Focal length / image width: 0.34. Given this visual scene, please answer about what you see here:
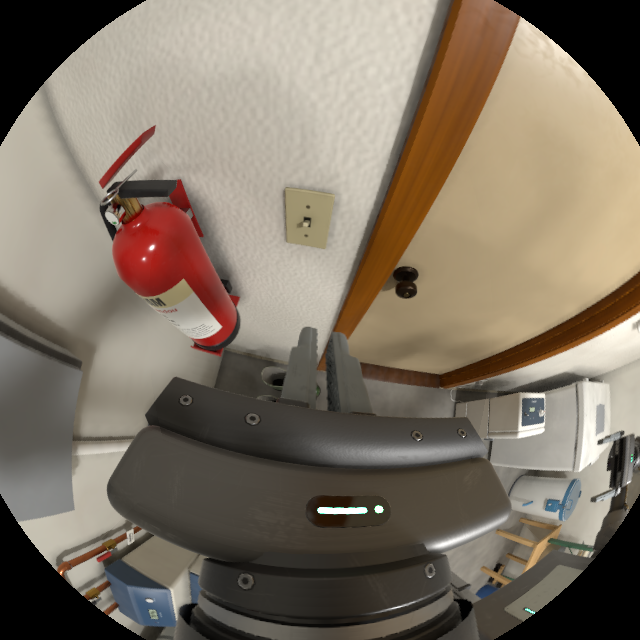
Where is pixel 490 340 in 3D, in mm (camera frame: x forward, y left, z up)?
(739, -730, -88)

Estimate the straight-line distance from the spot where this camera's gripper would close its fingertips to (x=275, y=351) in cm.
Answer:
101.7

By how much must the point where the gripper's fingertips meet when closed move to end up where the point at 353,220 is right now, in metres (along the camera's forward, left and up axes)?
(0.148, -0.049, 0.163)

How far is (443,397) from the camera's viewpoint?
1304mm

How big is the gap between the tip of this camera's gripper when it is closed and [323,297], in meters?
0.383

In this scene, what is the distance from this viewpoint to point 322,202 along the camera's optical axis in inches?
10.71

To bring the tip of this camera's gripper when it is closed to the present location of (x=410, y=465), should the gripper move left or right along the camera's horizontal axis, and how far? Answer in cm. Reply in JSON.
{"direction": "right", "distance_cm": 2.4}

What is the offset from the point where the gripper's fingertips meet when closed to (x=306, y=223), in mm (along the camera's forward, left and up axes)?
(145, 21, 155)

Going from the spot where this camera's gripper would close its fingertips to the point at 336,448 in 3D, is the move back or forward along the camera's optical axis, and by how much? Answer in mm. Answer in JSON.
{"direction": "back", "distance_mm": 101}

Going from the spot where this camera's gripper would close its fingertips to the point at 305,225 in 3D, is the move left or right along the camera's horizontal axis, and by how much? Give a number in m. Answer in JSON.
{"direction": "left", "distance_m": 0.022}

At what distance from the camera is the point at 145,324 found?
554mm

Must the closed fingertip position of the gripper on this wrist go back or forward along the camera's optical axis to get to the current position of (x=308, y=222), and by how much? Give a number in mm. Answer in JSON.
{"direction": "forward", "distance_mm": 149}

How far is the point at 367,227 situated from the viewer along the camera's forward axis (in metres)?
0.307

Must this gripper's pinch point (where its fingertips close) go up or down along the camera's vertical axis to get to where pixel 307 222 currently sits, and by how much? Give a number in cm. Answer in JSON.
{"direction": "up", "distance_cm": 15.8}

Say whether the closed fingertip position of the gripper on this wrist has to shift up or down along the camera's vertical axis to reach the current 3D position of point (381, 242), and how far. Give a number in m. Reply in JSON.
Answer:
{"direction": "up", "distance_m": 0.132}

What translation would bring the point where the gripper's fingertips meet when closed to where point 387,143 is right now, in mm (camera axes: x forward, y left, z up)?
(28, -74, 211)

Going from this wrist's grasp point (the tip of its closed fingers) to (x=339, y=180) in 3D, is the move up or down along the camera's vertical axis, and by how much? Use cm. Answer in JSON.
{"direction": "up", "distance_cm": 19.4}
